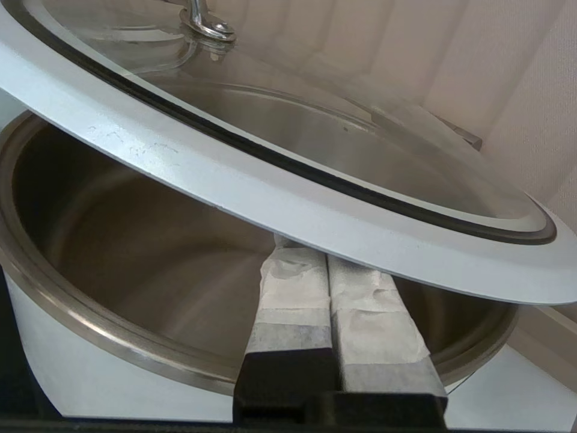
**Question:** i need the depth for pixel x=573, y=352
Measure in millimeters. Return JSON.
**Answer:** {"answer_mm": 340}

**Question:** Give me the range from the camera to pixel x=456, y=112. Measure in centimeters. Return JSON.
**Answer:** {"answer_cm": 38.7}

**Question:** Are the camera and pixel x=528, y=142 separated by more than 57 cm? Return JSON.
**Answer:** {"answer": false}

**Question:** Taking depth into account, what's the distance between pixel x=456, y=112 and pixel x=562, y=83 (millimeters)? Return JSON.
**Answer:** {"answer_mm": 91}

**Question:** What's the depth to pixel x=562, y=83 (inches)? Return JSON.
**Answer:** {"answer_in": 12.6}

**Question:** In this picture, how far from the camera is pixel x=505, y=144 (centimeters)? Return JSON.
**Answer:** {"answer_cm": 36.0}

